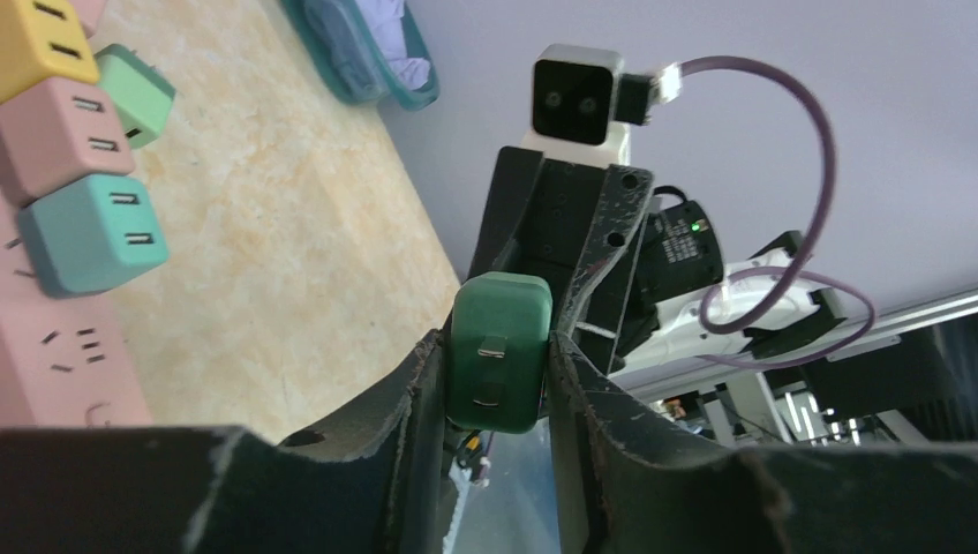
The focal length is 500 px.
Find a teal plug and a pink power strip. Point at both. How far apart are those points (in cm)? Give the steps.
Teal plug: at (90, 225), depth: about 19.8 cm
Pink power strip: at (69, 383), depth: about 20.6 cm
Offset in the image plane: about 6.7 cm
Depth offset = 20.6 - 19.8 = 0.8 cm
Distance = sqrt(offset in the image plane^2 + depth offset^2) = sqrt(6.7^2 + 0.8^2) = 6.7 cm
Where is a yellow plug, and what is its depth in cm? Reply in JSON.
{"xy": [45, 51], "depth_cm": 20.0}
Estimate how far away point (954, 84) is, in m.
0.658
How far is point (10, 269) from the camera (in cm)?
20.1
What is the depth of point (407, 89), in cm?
60.7
